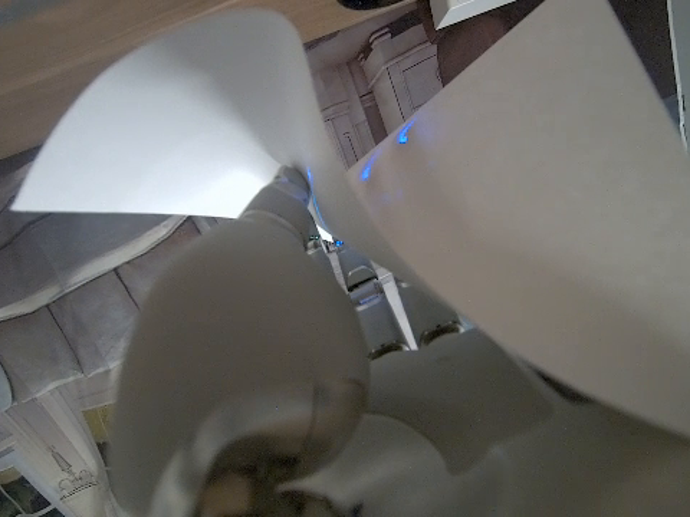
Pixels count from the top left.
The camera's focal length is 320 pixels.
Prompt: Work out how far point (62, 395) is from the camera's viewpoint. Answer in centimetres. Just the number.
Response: 66.0

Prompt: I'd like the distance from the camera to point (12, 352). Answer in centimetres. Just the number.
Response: 63.0

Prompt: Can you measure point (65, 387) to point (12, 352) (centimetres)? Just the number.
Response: 11.4

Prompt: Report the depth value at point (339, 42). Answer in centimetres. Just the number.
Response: 52.2

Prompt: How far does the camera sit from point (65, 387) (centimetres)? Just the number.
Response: 65.4

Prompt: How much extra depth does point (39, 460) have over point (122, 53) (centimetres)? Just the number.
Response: 31.5

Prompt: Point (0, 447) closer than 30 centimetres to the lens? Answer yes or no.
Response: no

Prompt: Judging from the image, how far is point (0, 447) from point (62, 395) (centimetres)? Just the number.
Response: 17.1

